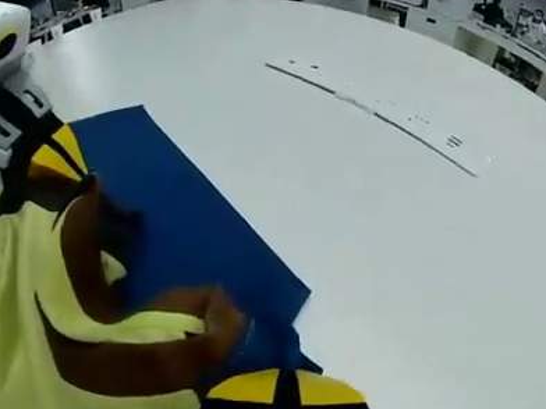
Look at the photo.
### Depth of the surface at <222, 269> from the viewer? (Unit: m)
About 0.150 m from the camera.

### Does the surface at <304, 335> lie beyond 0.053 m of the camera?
yes

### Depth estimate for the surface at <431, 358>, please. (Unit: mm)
That's 117 mm.

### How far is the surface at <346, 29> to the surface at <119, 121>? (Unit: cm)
Just about 55.0 cm.

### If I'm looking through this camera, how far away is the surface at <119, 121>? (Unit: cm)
Its depth is about 25.9 cm.

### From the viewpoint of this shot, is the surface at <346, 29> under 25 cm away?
no

